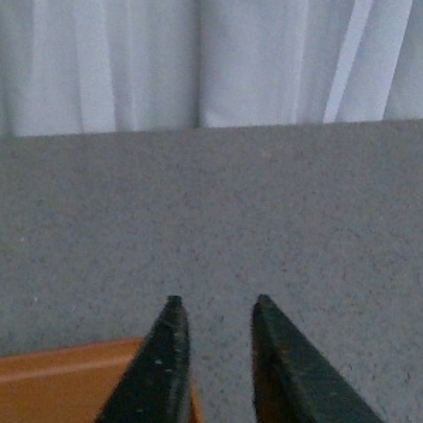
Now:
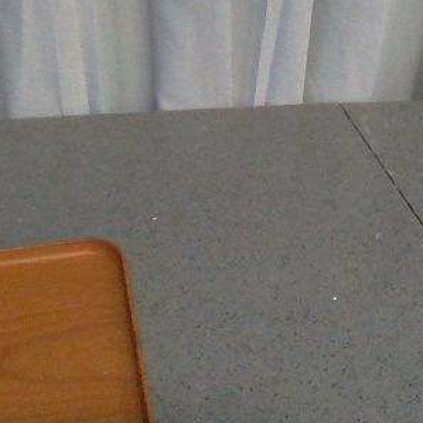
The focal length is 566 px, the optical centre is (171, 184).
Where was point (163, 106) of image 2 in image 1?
[209, 122]
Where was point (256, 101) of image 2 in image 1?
[326, 116]
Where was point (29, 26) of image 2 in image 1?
[42, 22]
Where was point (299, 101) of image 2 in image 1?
[379, 116]
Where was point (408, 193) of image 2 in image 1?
out of view
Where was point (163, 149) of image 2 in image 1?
[216, 185]
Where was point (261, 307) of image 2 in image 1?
out of view
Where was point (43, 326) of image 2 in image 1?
out of view
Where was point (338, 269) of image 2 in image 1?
out of view
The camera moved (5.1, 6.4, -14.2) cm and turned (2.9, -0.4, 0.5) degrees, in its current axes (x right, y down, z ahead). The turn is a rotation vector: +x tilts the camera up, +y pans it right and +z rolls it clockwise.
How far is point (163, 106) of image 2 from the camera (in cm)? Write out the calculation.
Match in image 1: (209, 122)
Lens distortion: small
Corrected for the turn = (209, 122) rotated by (-2.9, 0.4, -0.5) degrees = (212, 150)
Shift in x = 212 - 163 = 49 px
Pixels from centre = 212 - 171 = 41 px
Depth = (focal length × move right - pixels from centre × move ahead) / shift = (566 × 5.1 - 41 × (-14.2)) / 49 = (2886.6 - (-582.2)) / 49 = 3468.8 / 49 = 70.8 cm
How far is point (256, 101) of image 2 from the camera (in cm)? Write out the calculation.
Match in image 1: (326, 116)
Lens distortion: small
Corrected for the turn = (326, 116) rotated by (-2.9, 0.4, -0.5) degrees = (329, 143)
Shift in x = 329 - 256 = 73 px
Pixels from centre = 329 - 171 = 158 px
Depth = (focal length × move right - pixels from centre × move ahead) / shift = (566 × 5.1 - 158 × (-14.2)) / 73 = (2886.6 - (-2243.6)) / 73 = 5130.2 / 73 = 70.3 cm
